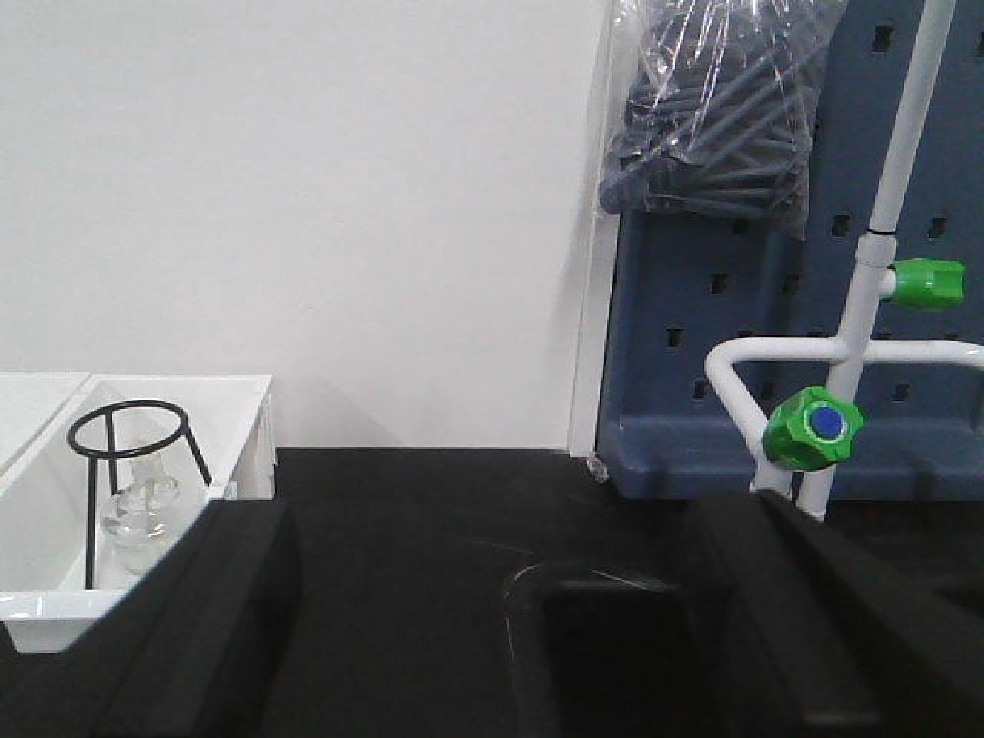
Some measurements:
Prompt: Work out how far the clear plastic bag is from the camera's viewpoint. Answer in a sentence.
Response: It's about 590 millimetres away.

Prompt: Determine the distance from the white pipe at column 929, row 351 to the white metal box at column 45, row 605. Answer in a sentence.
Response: That's roughly 649 millimetres.

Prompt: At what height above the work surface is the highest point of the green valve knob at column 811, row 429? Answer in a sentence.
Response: Its top is 238 millimetres up.

